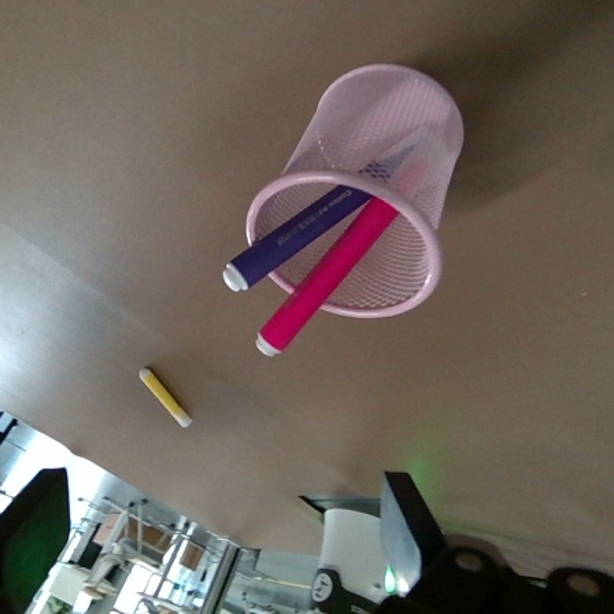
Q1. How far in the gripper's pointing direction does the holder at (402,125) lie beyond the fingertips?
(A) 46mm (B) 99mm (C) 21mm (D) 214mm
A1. (B)

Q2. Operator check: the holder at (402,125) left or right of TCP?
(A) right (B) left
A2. (A)

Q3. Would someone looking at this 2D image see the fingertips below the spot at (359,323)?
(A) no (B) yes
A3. (B)

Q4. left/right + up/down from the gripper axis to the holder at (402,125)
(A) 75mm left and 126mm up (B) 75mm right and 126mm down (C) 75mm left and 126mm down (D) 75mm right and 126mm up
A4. (D)

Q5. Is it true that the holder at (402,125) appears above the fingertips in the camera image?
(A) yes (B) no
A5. (A)

